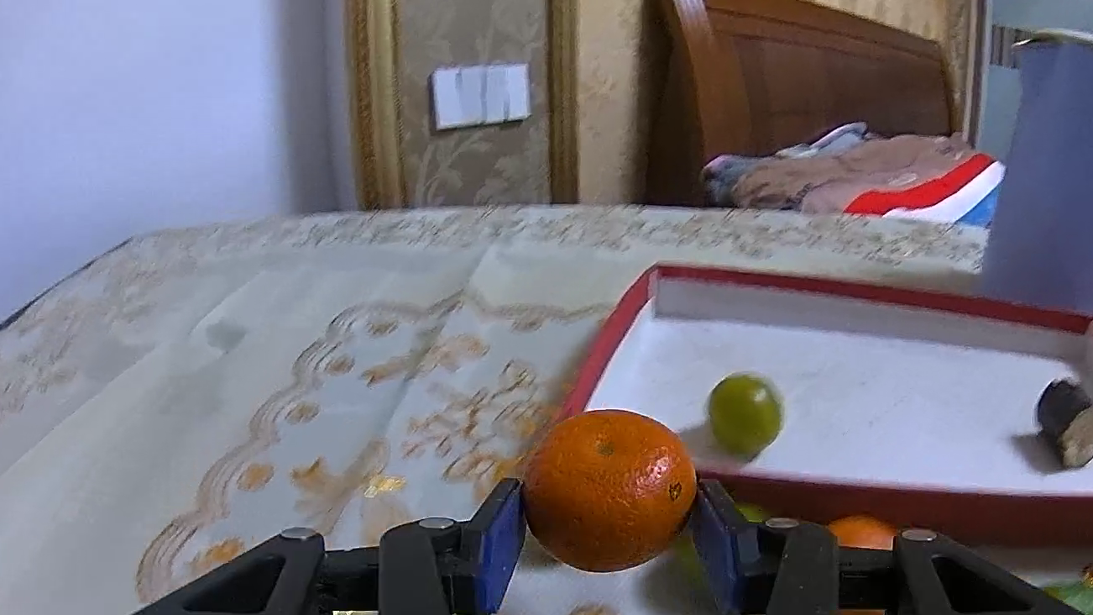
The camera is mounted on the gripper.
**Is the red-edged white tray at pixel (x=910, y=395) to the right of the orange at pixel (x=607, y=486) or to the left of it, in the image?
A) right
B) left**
A

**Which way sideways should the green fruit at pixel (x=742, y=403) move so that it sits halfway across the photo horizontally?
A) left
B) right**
A

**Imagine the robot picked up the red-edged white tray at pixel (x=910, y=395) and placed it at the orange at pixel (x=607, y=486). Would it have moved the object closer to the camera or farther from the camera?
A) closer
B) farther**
A

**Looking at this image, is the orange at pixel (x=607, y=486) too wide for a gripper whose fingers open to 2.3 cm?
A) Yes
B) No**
A

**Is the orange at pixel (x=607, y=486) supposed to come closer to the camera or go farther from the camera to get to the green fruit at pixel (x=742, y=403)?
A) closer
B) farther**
B

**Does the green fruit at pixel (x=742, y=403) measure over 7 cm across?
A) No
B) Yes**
A

